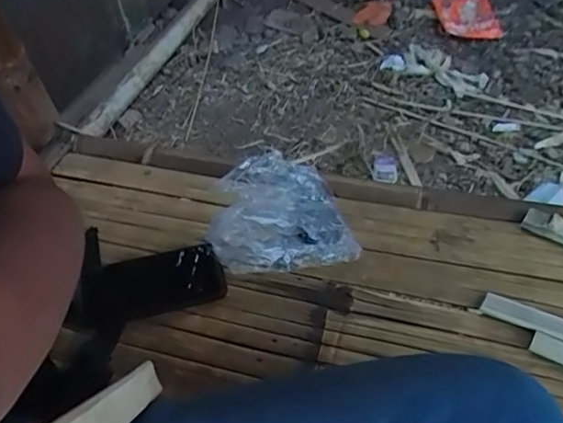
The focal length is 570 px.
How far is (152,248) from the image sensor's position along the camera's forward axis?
2.261 ft

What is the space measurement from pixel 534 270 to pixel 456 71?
150.9cm

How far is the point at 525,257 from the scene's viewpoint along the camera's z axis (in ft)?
2.111

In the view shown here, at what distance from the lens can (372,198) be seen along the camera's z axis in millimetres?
718

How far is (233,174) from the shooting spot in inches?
27.69

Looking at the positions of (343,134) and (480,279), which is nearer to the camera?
(480,279)

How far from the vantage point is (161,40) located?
2.194m

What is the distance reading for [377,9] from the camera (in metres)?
2.257

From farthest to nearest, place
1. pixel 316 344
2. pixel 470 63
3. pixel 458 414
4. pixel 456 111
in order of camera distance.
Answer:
pixel 470 63 → pixel 456 111 → pixel 316 344 → pixel 458 414

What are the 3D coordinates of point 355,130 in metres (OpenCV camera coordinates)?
(0.245, -0.268, 1.875)

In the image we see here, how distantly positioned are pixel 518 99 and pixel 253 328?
1.611 m

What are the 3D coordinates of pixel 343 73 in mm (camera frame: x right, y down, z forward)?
(221, -498, 2050)

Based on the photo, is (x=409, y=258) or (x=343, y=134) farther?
(x=343, y=134)

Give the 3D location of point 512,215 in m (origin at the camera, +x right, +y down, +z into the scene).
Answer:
(0.275, 0.005, 0.680)

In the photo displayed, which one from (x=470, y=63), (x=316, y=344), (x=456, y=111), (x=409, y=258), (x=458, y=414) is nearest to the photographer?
(x=458, y=414)

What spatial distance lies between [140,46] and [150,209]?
5.030 feet

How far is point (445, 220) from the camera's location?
684 mm

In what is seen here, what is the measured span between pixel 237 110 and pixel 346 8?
683 mm

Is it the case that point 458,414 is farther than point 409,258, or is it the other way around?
point 409,258

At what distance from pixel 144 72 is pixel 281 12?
723mm

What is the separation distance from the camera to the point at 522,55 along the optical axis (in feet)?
6.846

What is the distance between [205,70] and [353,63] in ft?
1.823

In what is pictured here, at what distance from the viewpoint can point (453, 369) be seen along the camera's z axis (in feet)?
1.358
